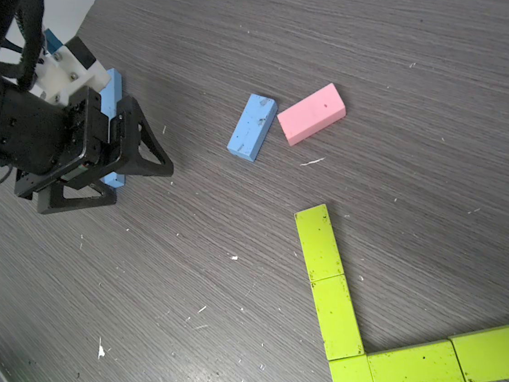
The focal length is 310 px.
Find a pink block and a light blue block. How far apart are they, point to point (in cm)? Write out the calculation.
Pink block: at (311, 114), depth ≈ 29.4 cm
Light blue block: at (251, 127), depth ≈ 31.4 cm
Difference across the image ≈ 5.9 cm
Depth difference = 31.4 − 29.4 = 2.0 cm
Distance = √(difference across the image² + depth difference²) = √(5.9² + 2.0²) = 6.2 cm
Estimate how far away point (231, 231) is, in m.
0.315
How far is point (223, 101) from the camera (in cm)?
35.4
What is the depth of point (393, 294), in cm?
25.3
